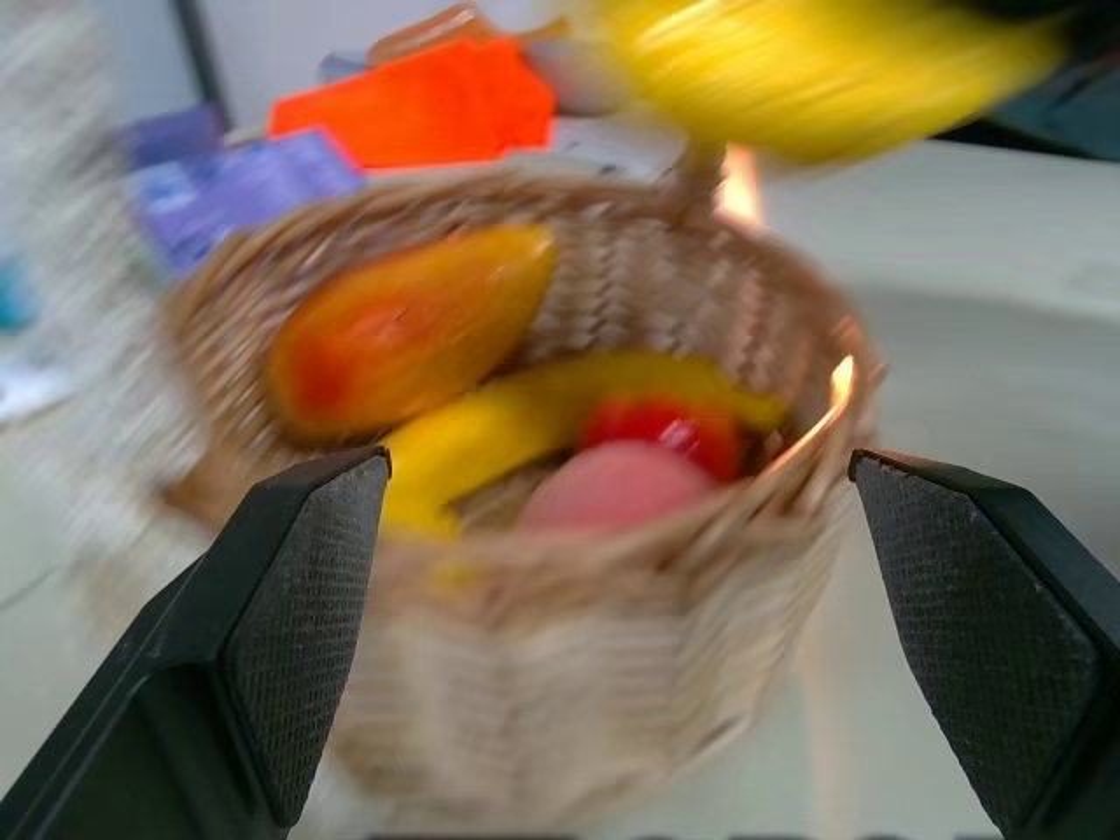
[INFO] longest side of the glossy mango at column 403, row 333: 0.11 m
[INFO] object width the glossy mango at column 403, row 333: 0.06 m
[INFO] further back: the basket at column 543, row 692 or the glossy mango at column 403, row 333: the glossy mango
